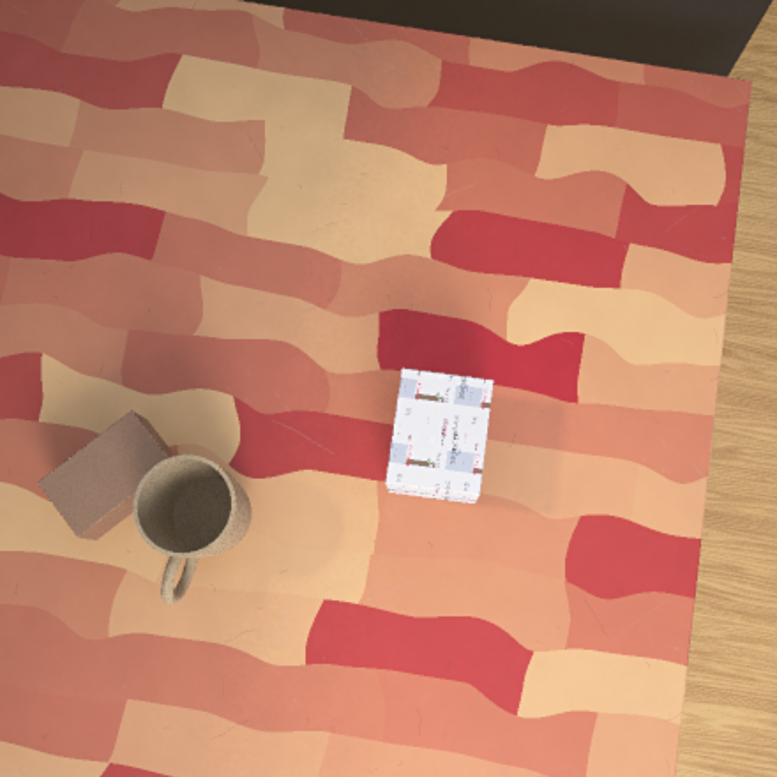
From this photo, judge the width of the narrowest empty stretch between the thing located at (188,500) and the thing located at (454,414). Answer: Approximately 12 cm
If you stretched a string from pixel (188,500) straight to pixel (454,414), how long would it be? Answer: Approximately 26 cm
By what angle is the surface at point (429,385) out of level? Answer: Approximately 0 deg
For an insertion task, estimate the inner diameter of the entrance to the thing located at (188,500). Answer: Approximately 8 cm
